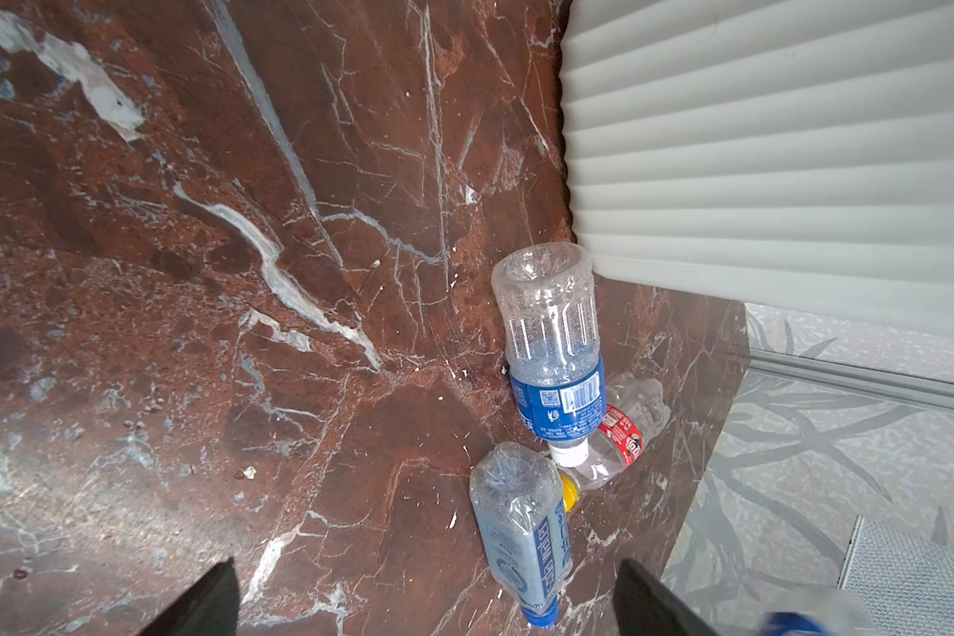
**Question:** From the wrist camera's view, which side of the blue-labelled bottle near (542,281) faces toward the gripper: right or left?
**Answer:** Left

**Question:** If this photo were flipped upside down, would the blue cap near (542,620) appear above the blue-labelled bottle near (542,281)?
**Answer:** Yes

